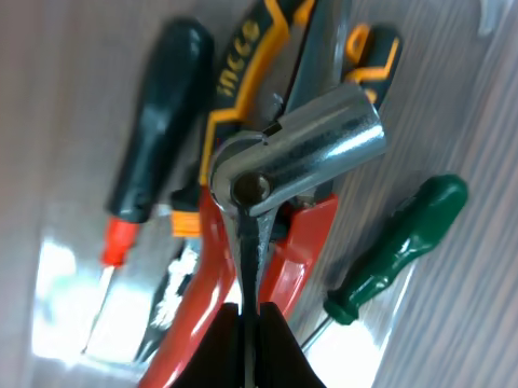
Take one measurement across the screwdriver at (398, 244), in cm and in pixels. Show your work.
Actual size ≈ 7.7 cm
Endpoints: (328, 315), (462, 181)
Size in the image = sqrt((462 - 328)^2 + (315 - 181)^2) = 190 px
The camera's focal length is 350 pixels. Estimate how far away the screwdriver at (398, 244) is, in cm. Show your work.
Depth = focal length * actual size / size in the image = 350 * 7.7 / 190 = 14.2 cm
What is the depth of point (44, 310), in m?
0.16
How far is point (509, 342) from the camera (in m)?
0.17
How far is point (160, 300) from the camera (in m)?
0.15
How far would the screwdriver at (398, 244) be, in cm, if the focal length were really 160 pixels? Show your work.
Depth = focal length * actual size / size in the image = 160 * 7.7 / 190 = 6.5 cm
